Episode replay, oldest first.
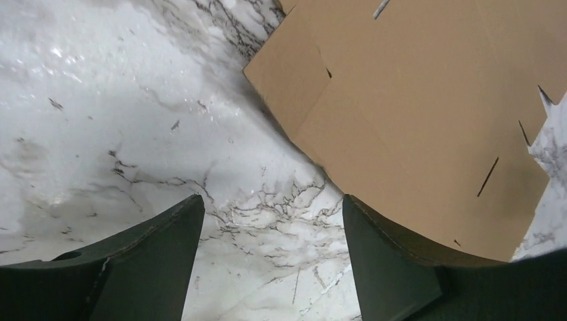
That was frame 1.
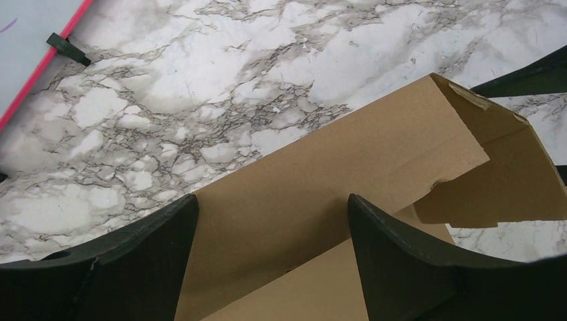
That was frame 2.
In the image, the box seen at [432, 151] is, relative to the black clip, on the right.
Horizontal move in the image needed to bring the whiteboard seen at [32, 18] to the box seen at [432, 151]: right.
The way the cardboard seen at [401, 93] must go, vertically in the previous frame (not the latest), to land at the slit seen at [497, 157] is down.
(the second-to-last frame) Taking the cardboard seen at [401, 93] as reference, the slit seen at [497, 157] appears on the right side in the photo.
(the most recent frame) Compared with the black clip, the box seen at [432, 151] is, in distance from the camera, closer.
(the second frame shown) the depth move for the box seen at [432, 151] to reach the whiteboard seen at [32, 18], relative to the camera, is farther
